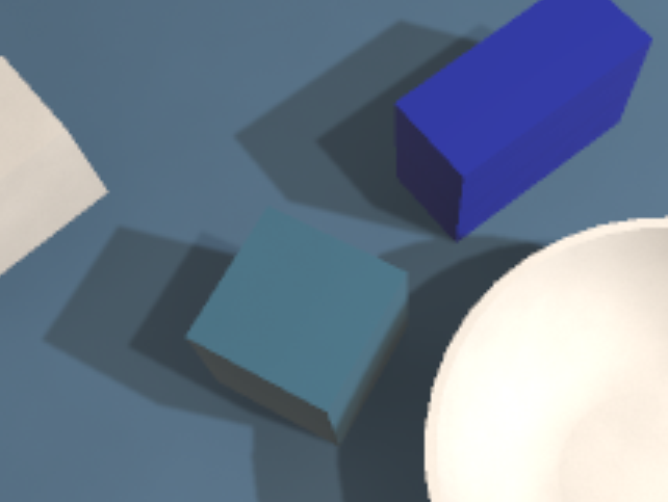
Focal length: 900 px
Q: the spot at pixel (70, 357) or the block seen at (304, 325) nearer to camera
A: The block seen at (304, 325)
Q: Find the distance between the spot at pixel (185, 151) and the camera.
A: 32.4 centimetres
Q: what is distance of the spot at pixel (76, 169) to the camera
A: 29.9 centimetres
Q: what is distance of the spot at pixel (245, 191) to the camera
A: 31.5 centimetres
